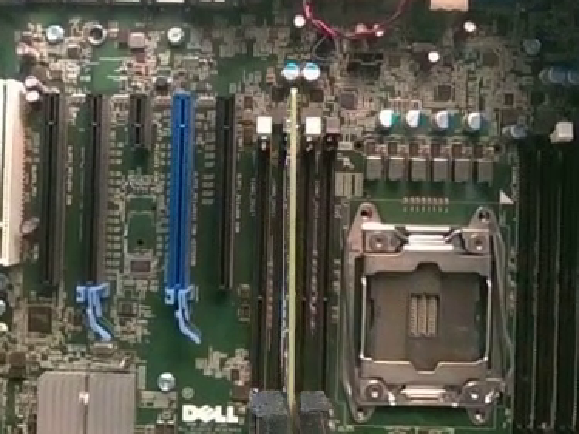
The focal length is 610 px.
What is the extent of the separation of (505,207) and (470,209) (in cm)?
1.7

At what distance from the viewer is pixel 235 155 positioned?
0.284m

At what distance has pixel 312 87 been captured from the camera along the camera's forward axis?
28.7 cm

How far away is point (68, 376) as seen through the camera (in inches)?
11.19

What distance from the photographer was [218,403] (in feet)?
0.965

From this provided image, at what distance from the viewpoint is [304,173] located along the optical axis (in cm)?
28.7

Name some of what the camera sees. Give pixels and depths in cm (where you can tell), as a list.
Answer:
- ram (294, 247)
- socket (423, 315): 29.3 cm

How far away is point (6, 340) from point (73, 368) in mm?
35

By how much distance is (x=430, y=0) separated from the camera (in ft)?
0.851

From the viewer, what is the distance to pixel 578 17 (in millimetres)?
291

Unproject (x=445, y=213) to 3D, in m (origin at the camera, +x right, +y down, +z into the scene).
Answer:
(0.074, -0.002, 0.293)

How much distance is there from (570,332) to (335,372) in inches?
4.43

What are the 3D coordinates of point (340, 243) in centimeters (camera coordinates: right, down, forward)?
(2.4, 1.2, 29.0)

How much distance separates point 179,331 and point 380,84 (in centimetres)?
15.1

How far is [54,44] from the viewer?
28.2cm
